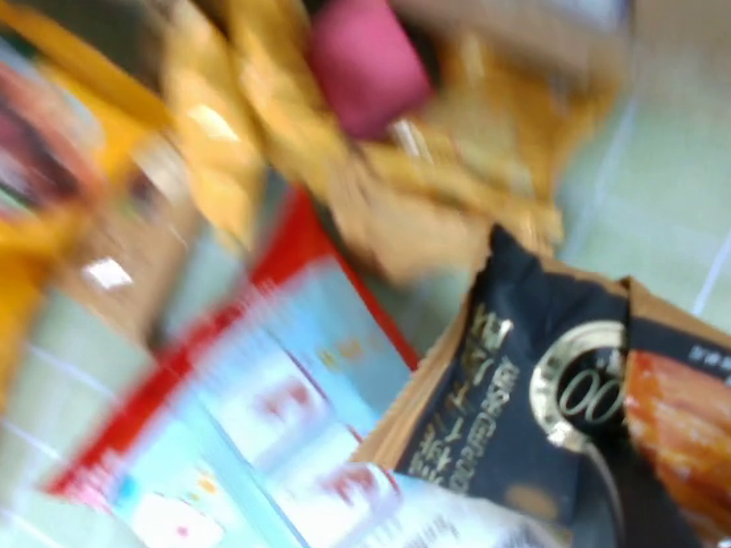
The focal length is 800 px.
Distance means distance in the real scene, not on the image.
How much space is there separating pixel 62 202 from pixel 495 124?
0.17m

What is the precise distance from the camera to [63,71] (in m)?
0.33

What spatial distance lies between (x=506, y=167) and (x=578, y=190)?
0.04 meters

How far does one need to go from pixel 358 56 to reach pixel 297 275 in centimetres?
8.9

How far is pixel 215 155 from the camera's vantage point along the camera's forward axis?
1.003 feet

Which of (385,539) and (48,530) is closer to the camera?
(385,539)

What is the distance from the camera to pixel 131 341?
0.36 metres

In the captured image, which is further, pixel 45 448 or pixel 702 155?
pixel 45 448

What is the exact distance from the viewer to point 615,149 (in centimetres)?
32.4

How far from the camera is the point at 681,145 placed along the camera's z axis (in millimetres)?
317

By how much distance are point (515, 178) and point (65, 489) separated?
0.22 m

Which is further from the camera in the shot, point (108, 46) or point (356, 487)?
point (108, 46)

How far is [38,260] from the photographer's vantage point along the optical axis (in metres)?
0.34

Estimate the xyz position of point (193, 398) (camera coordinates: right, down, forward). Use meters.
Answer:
(-0.067, 0.048, 0.309)

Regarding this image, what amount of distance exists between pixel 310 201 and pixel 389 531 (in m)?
0.14

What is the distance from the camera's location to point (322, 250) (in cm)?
32.7

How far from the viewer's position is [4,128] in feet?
1.02

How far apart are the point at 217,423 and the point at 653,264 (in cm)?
18.1

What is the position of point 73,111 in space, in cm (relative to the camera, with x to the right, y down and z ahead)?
(-11.6, -6.5, 32.0)

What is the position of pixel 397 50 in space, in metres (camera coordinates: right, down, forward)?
(0.012, -0.086, 0.310)

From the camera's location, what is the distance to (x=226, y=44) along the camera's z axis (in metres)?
0.30
